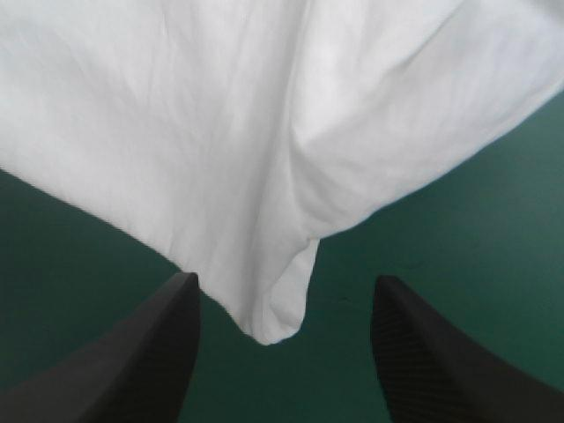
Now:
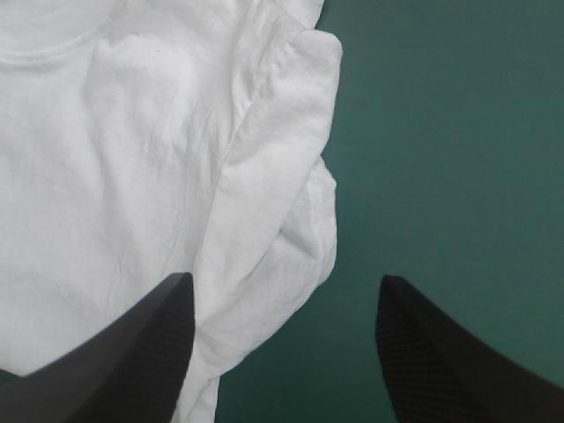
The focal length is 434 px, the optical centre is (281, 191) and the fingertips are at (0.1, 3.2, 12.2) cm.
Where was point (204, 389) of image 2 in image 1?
[300, 251]
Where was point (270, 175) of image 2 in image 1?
out of view
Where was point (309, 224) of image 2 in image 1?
out of view
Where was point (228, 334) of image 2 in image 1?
[354, 169]
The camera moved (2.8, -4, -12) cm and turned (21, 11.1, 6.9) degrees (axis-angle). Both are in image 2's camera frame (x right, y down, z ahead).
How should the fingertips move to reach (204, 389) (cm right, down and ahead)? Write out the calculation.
Same point in image 1: (300, 251)
Lens distortion: small
Without the rotation = (300, 251) rotated by (-21, -11.1, -6.9) degrees = (230, 434)
Parallax in y = 434 − 389 = 45 px
Pixels from centre = 434 − 191 = 243 px
Depth = (focal length × move down − pixels from centre × move ahead) ÷ parallax = (434 × (-4) − 243 × (-12)) ÷ 45 = (-1736 − (-2916)) ÷ 45 = 1180 ÷ 45 = 26.2 cm
Right of the camera = (x − centre x) × depth ÷ focal length = (204 − 281) × 26.2 ÷ 434 = -4.6 cm
Down from the camera = (y − centre y) × depth ÷ focal length = (389 − 191) × 26.2 ÷ 434 = 12.0 cm
From the fingertips = (right, down, depth) − fingertips = (-4.6, 12.0, 26.2) − (0.1, 3.2, 12.2) = (-4.7, 8.8, 14.0) cm
Is that point where the fingertips would close? no
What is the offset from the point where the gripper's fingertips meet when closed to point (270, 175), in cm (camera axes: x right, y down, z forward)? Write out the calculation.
Same point in image 1: out of view, so can't triangulate
Estimated depth ≈ 25.2 cm
Right of the camera = (x − centre x) × depth ÷ focal length = (270 − 281) × 25.2 ÷ 434 = -0.6 cm
Down from the camera = (y − centre y) × depth ÷ focal length = (175 − 191) × 25.2 ÷ 434 = -0.9 cm
From the fingertips = (right, down, depth) − fingertips = (-0.6, -0.9, 25.2) − (0.1, 3.2, 12.2) = (-0.7, -4.1, 13.0) cm
Is that point where the fingertips would close? no
